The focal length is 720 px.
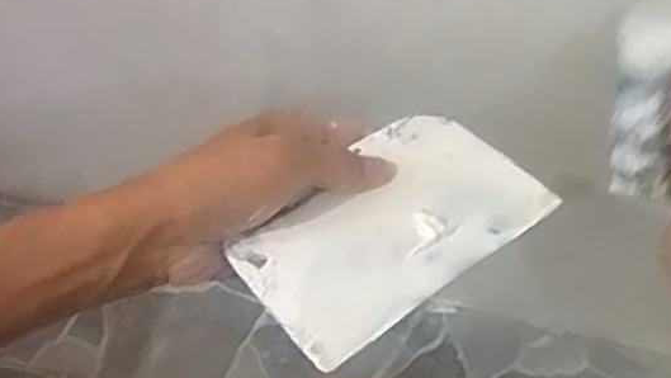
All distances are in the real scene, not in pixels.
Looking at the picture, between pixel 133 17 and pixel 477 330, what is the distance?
0.49 meters

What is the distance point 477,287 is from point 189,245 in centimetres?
51.2

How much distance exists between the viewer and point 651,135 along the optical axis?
14.56 inches

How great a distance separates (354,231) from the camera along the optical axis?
13.38 inches

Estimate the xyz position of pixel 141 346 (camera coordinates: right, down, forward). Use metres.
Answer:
(-0.199, 0.162, 0.730)

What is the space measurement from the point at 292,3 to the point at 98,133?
0.25 metres

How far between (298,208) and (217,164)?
5.1 centimetres

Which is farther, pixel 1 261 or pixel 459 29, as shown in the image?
pixel 459 29

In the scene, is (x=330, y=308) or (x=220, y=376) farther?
(x=220, y=376)

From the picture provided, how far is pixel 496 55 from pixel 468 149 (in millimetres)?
77

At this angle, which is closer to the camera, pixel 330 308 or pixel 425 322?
pixel 330 308

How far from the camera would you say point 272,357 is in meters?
0.74

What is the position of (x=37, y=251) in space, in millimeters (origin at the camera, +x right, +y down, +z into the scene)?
(-132, 28, 315)

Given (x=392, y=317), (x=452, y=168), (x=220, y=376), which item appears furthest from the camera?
(x=220, y=376)

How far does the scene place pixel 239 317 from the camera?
2.455ft

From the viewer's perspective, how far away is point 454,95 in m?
0.47

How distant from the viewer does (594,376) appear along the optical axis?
75.6cm

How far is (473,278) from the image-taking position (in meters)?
0.79

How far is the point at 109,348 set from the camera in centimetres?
72.6

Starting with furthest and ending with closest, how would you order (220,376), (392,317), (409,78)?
(220,376) > (409,78) > (392,317)

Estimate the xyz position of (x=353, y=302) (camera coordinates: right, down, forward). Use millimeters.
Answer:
(8, 50, 314)

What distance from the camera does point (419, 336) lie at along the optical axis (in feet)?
2.49
